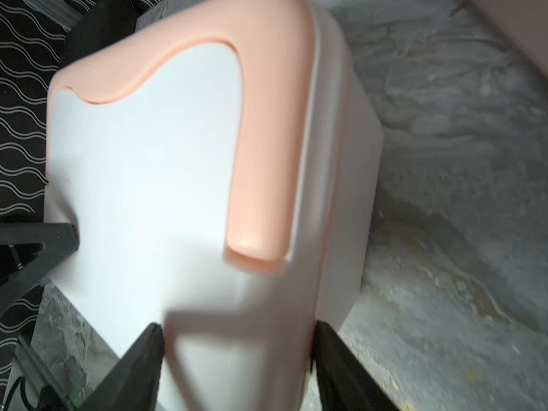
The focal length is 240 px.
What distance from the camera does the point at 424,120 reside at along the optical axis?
0.211 metres

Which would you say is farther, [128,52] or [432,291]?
[432,291]

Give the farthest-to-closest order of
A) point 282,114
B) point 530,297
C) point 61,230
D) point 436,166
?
point 436,166 > point 530,297 > point 61,230 > point 282,114

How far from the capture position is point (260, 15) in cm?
7.3

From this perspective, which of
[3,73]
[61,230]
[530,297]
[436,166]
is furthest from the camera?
[3,73]

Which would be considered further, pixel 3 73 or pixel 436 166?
pixel 3 73

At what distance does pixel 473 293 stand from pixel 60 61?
84.2 centimetres

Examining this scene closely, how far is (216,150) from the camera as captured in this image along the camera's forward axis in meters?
0.081

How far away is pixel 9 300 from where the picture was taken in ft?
0.413

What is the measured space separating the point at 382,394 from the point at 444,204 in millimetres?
165

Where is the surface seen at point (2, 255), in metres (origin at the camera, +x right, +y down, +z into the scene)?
(-0.161, 0.028, 0.124)

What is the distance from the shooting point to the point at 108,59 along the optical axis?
0.117 m

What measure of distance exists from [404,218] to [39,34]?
2.654ft

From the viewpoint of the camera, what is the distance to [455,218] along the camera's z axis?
0.191 m

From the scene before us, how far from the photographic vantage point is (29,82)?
482 millimetres

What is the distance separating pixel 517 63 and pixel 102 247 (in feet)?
0.965

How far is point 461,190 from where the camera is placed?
192 millimetres

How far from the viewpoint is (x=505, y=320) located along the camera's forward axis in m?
0.171

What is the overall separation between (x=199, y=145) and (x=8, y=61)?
0.716 metres

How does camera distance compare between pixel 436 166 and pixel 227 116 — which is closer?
pixel 227 116

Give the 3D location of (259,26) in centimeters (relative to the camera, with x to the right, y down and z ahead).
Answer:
(-0.5, -5.1, 7.3)

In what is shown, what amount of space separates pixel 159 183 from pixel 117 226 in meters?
0.042

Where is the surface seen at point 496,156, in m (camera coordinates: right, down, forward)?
(0.149, -0.031, 0.187)
